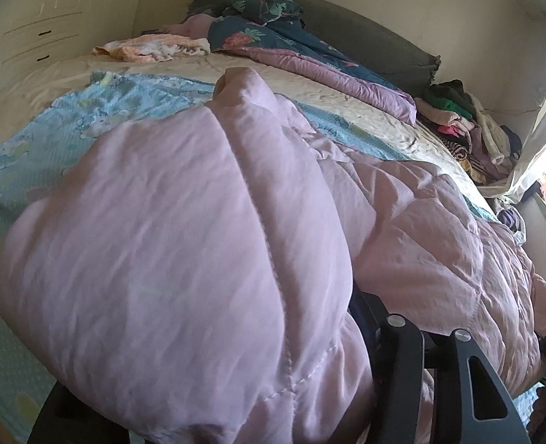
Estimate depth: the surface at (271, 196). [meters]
Roughly 0.072 meters from the viewpoint.

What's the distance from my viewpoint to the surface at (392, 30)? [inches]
It's 54.4 inches away.

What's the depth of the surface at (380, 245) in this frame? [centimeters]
It's 11.6 centimeters away.

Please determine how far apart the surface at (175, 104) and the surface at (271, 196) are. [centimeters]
Somewhere around 39.5 centimeters.

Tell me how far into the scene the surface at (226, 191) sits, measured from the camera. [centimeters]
Roughly 6.9 centimeters from the viewpoint.

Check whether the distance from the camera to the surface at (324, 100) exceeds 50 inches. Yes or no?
No.

